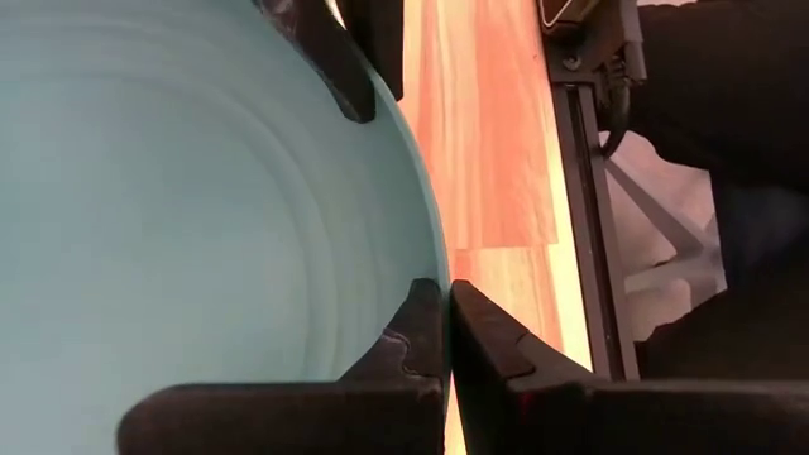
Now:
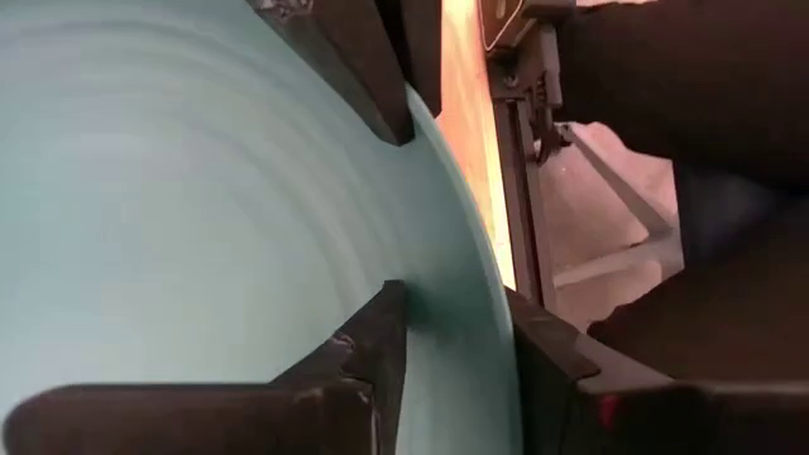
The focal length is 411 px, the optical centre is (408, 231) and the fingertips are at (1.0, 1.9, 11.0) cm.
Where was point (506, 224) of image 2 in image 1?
[569, 225]
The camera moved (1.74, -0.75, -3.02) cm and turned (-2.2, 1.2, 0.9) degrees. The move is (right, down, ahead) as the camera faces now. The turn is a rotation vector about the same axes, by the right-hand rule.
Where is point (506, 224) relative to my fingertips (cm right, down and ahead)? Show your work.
Same point in image 1: (569, 225)
Lens distortion: small
Corrected for the turn = (569, 225) rotated by (2.2, -1.2, -0.9) degrees = (559, 207)
Parallax in x = 559 - 506 = 53 px
Pixels from centre = 559 - 408 = 151 px
Depth = (focal length · move right - pixels from centre · move ahead) / parallax = (411 · 1.74 - 151 · (-3.02)) / 53 = (715.14 - (-456.02)) / 53 = 1171.16 / 53 = 22.1 cm
Right of the camera = (x - centre x) · depth / focal length = (506 - 408) · 22.1 / 411 = 5.3 cm
Down from the camera = (y - centre y) · depth / focal length = (224 - 231) · 22.1 / 411 = -0.4 cm
From the fingertips = (right, down, depth) - fingertips = (5.3, -0.4, 22.1) - (1.0, 1.9, 11.0) = (4.3, -2.3, 11.1) cm
Between the fingers? no
